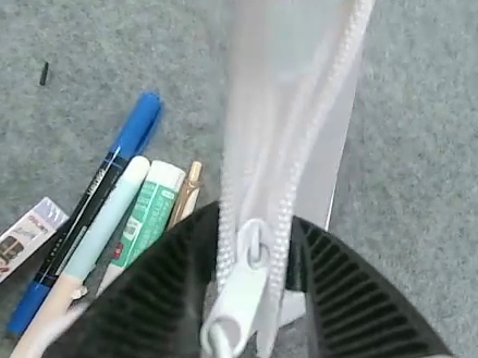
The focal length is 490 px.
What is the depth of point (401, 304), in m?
0.096
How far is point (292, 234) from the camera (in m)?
0.123
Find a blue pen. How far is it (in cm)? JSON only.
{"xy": [133, 139], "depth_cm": 26.5}
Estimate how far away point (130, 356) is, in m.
0.083
